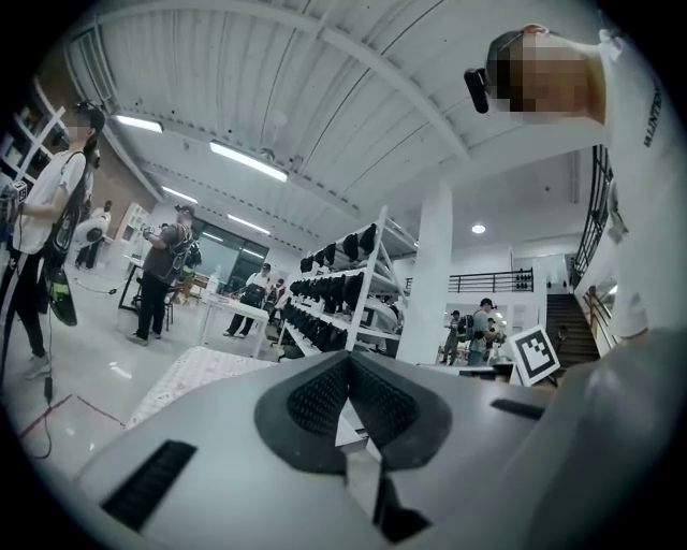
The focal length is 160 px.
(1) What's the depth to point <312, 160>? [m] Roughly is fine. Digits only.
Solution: 2.0
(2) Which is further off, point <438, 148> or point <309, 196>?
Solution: point <309, 196>
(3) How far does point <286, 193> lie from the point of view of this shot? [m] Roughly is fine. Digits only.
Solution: 2.9
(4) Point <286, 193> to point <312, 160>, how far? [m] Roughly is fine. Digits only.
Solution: 1.1
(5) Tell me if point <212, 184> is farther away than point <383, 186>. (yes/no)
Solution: yes
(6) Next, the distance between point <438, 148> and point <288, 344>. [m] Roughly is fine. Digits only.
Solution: 3.5
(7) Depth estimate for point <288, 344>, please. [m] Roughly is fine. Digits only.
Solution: 2.6
